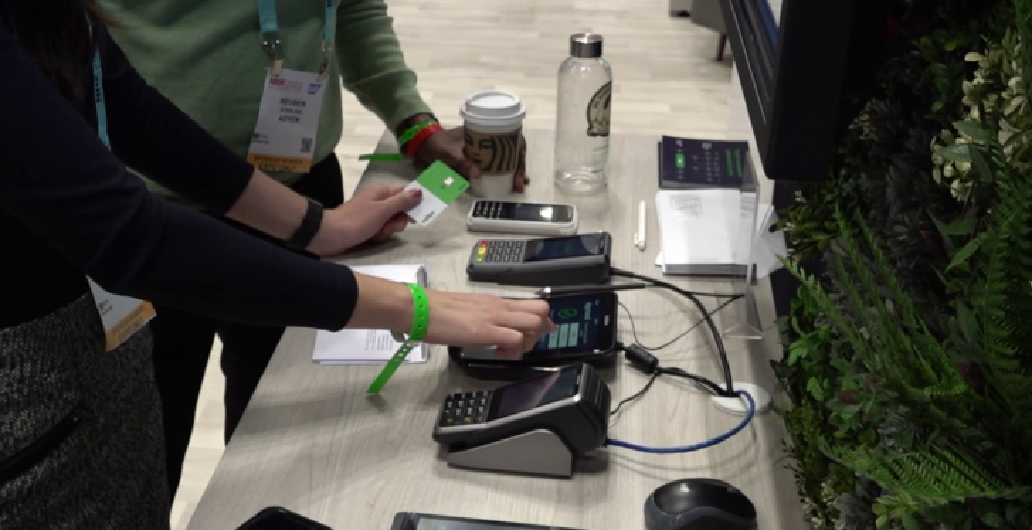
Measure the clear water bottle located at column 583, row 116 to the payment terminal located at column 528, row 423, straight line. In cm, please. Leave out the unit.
73.5
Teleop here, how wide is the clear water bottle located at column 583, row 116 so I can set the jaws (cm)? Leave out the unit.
7.1
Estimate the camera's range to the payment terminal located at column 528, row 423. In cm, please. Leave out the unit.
143.2
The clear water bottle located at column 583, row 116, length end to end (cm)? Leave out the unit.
21.6
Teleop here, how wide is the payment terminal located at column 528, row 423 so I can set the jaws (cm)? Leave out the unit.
9.2
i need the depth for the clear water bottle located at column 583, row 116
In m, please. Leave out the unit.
2.068
